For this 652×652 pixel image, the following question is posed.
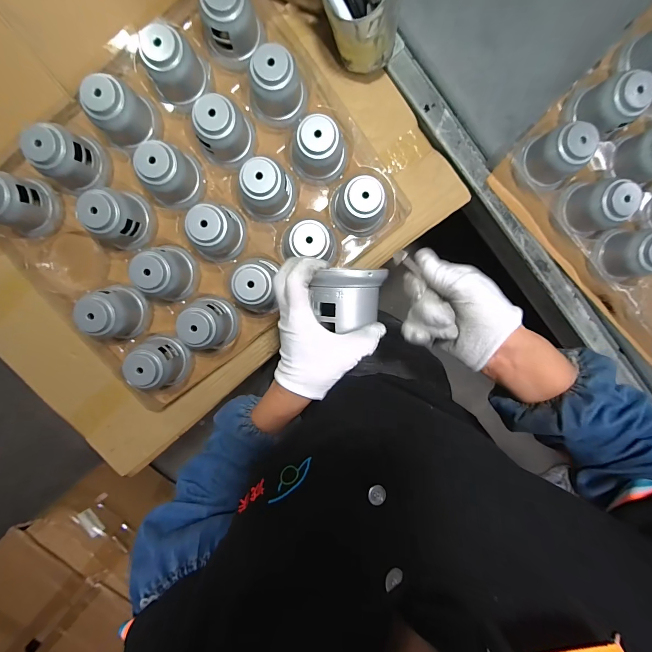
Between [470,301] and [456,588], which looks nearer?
[456,588]

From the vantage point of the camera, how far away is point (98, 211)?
1.448 ft

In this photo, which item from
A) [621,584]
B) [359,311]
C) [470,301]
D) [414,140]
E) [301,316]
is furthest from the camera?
[414,140]

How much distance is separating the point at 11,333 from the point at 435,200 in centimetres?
75.8

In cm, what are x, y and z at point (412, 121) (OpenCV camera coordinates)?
(14.3, -33.8, 52.4)

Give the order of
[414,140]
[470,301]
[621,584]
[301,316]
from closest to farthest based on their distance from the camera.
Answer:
[621,584] → [470,301] → [301,316] → [414,140]

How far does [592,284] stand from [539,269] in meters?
0.09

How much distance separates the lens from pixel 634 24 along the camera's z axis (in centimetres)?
49.7

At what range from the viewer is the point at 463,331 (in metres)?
0.28

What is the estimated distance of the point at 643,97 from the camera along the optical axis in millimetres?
441

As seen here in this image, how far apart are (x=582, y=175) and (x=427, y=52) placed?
33.2 centimetres

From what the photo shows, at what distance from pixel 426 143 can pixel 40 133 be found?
1.853 ft

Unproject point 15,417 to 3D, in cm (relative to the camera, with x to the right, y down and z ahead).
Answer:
(-141.9, 42.0, 144.7)

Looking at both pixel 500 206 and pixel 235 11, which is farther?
pixel 500 206

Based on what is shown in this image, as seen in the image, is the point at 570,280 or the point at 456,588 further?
the point at 570,280

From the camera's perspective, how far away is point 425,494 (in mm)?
201

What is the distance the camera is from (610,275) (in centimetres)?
52.0

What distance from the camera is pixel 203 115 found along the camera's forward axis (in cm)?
43.1

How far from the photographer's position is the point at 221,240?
46.5cm

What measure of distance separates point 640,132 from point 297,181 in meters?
0.55

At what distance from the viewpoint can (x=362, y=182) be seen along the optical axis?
0.46m

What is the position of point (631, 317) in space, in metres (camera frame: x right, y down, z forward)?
(0.540, -0.015, 0.559)

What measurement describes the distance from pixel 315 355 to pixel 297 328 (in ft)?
0.10
